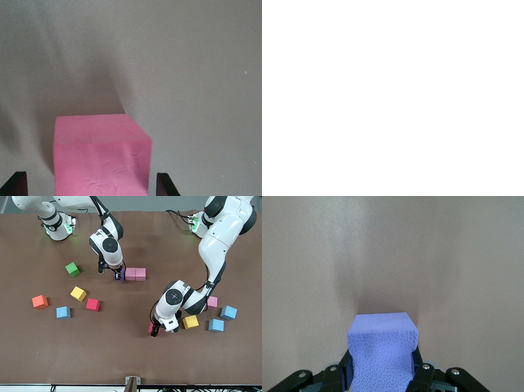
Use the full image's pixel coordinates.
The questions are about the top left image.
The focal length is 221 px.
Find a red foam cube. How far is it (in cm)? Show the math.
Location: (99, 186)
Opposite edges: (54, 175), (148, 171)
Apparent size = √((148 − 54)² + (175 − 171)²) = 94 px
Actual size ≈ 5.5 cm
Distance from the camera = focal length × actual size / apparent size = 221 × 5.5 / 94 = 12.9 cm
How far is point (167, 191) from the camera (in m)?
0.124
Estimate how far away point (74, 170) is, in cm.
12.3
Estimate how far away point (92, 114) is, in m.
0.184
